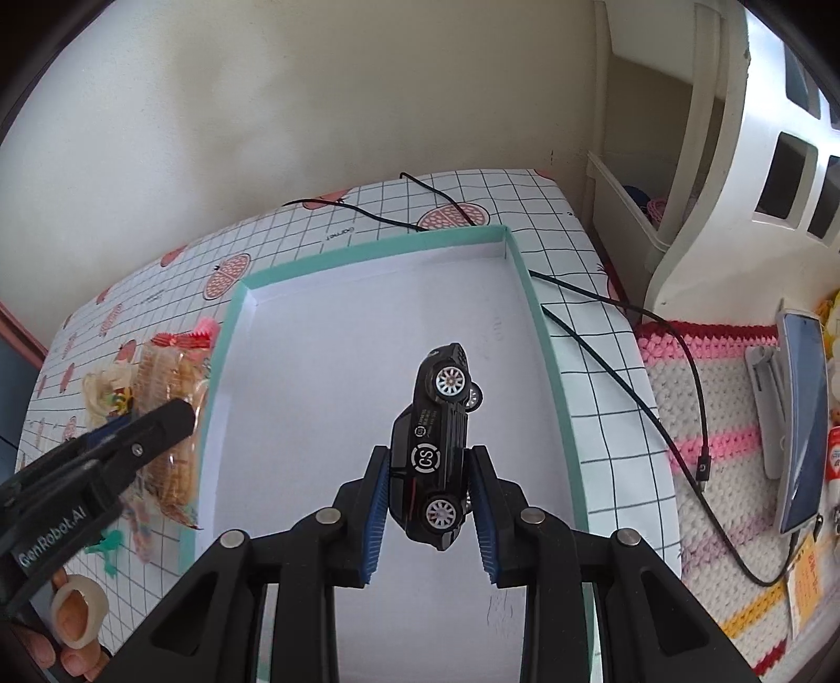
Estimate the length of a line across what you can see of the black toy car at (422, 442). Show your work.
True span ≈ 2.6 cm
Endpoints: (391, 439), (464, 448)
Apparent span = √((464 - 391)² + (448 - 439)²) = 74 px
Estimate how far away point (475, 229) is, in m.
0.223
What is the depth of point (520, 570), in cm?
6.1
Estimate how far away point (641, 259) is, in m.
0.266
